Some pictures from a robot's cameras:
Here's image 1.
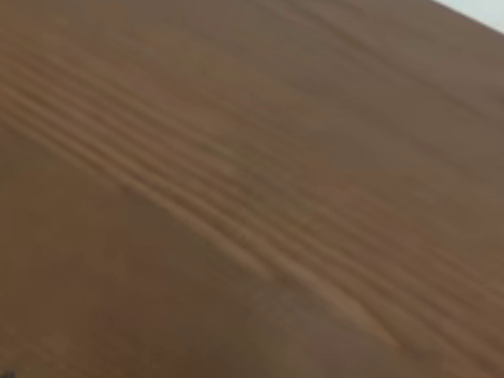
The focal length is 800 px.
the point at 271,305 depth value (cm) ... 33.2
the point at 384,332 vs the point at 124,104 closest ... point at 384,332
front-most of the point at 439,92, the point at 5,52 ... point at 5,52
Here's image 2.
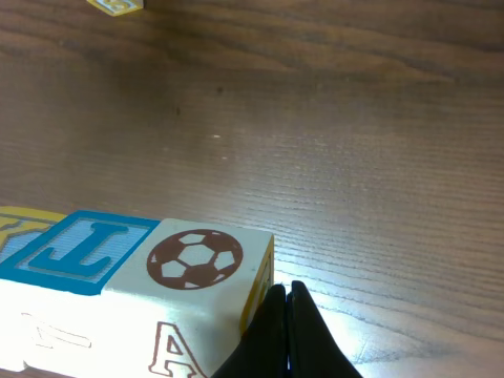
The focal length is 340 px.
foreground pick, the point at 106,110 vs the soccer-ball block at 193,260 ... soccer-ball block at 193,260
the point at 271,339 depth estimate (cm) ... 6.7
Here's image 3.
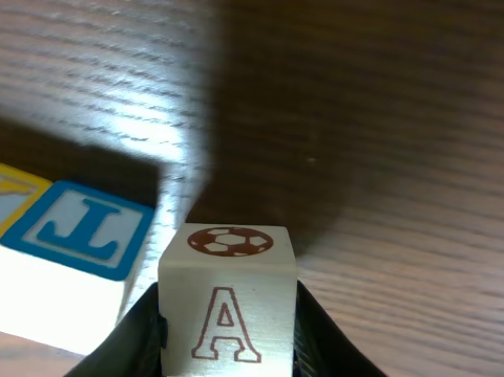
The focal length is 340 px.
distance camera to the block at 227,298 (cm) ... 7.6
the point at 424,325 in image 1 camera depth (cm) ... 34.4
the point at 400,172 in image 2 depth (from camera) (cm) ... 22.3
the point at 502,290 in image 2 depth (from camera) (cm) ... 20.8
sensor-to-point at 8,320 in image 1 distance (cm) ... 29.6
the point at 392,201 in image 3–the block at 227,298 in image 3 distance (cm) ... 5.2
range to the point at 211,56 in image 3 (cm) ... 7.7
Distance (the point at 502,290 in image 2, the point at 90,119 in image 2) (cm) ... 33.2
